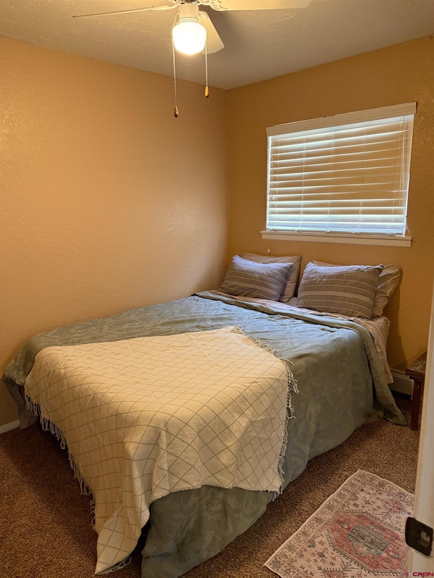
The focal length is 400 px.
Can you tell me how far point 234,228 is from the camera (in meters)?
3.81

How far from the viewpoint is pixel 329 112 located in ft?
9.80

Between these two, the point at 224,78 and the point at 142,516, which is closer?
the point at 142,516

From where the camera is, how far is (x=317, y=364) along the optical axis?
6.91 feet

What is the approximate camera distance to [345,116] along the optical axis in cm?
289

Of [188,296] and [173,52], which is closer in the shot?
[173,52]

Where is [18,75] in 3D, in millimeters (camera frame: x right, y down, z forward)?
(-1201, -1294, 2424)

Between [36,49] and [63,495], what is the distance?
2584 millimetres

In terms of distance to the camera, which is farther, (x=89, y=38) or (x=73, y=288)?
(x=73, y=288)

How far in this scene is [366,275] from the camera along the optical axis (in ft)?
9.01

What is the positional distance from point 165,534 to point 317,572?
624 millimetres

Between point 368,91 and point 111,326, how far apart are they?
2.38 metres

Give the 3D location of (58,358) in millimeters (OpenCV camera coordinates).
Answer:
(-834, 364, 2107)

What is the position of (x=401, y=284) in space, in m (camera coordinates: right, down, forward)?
(1.29, -0.03, 2.80)

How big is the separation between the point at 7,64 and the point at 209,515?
8.72 feet

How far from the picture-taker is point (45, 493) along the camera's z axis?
2033 millimetres

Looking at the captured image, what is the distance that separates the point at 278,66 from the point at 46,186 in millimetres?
1879

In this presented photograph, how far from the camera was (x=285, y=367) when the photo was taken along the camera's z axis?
76.7 inches

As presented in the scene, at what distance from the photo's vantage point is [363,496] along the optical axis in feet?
6.40

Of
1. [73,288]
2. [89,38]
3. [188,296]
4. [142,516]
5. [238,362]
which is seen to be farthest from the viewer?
[188,296]

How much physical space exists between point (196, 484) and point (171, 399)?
0.33 meters

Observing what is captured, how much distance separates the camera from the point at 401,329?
2850mm

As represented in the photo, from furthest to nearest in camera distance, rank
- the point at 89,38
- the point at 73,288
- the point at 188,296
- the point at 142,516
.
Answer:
the point at 188,296, the point at 73,288, the point at 89,38, the point at 142,516
